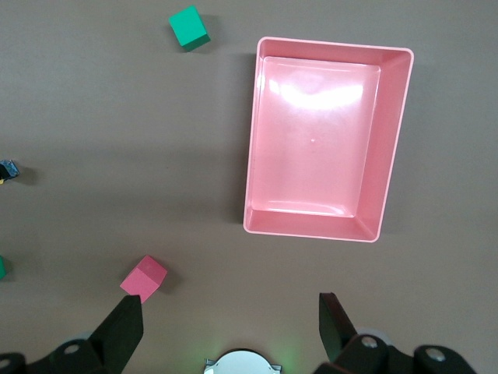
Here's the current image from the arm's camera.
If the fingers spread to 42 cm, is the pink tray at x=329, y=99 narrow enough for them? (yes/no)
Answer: yes
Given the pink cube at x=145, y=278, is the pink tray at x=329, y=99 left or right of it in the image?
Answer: right
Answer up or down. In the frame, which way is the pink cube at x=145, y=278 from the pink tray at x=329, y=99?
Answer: down
